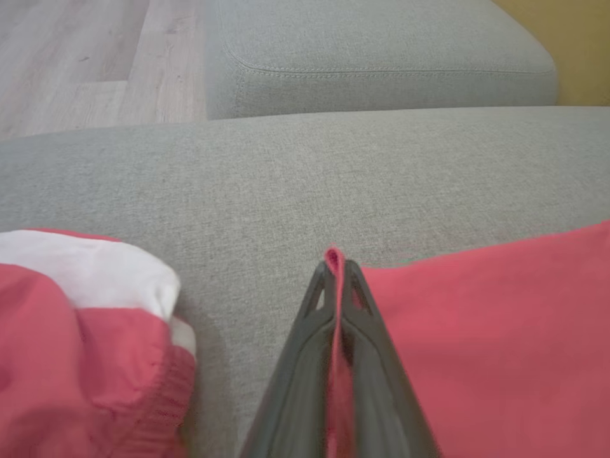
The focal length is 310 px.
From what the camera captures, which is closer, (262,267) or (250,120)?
(262,267)

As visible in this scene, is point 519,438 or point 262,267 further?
point 262,267

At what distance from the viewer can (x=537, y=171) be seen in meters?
0.23

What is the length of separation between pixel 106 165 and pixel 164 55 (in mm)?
1054

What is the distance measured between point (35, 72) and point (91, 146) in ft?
3.46

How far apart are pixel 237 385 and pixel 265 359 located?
15 millimetres

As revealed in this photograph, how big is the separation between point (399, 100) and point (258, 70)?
7.48 inches

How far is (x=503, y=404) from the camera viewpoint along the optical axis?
117 millimetres

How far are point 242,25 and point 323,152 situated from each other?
1.020ft

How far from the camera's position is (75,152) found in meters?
0.24

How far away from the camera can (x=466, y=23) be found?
462 millimetres

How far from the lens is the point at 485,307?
0.14 m

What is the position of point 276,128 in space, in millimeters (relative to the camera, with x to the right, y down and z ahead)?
(-23, -81, 259)

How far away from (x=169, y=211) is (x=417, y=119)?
0.22 m

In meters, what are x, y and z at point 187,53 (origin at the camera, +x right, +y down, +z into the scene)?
(-0.394, -0.592, 1.099)

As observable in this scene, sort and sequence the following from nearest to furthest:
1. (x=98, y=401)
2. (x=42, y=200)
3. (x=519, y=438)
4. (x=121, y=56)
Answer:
1. (x=98, y=401)
2. (x=519, y=438)
3. (x=42, y=200)
4. (x=121, y=56)

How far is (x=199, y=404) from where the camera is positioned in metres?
0.13

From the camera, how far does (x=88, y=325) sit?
11.8 centimetres

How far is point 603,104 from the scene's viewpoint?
0.47m

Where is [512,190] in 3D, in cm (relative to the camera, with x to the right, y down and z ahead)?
(14.9, -2.8, 21.0)

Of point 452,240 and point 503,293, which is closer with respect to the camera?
point 503,293

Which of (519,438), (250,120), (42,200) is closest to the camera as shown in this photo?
(519,438)

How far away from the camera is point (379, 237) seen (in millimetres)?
182
